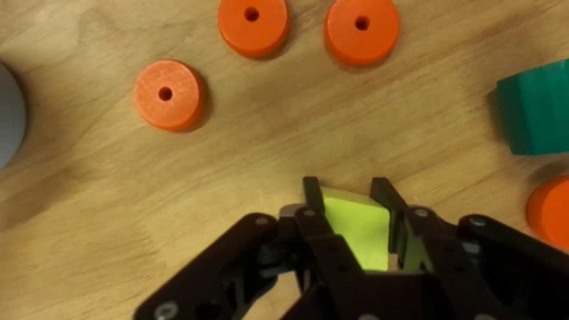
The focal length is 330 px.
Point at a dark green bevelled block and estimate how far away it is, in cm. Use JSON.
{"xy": [532, 92], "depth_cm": 14.0}
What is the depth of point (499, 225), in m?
0.118
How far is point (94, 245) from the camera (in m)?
0.185
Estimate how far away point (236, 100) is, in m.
0.177
